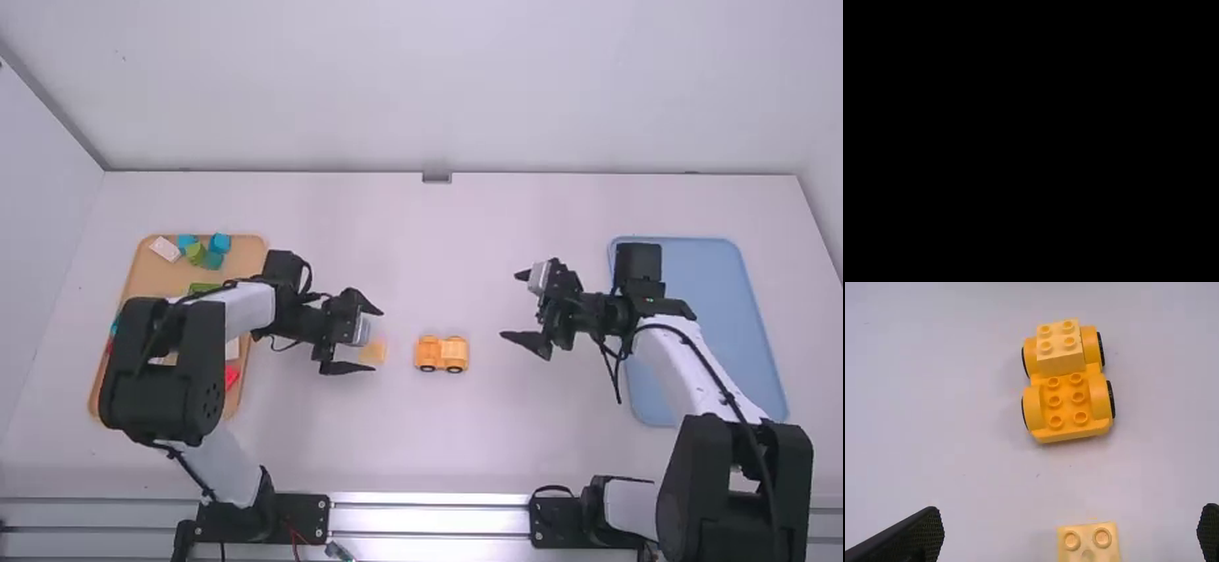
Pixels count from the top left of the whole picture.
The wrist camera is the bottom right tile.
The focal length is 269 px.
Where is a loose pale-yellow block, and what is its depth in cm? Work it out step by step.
Position in the image: (1088, 555)
Edge pixels: (1058, 554), (1120, 553)
Size in the image = sqrt((1120 - 1058)^2 + (554 - 553)^2) = 62 px
Physical size: about 3.1 cm
Distance = focal length * physical size / size in the image = 269 * 3.1 / 62 = 13.4 cm
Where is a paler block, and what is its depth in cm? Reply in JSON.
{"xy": [1061, 359], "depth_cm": 17.7}
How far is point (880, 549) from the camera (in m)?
0.065
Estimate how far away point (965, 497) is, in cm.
17.9
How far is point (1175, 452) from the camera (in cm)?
17.2
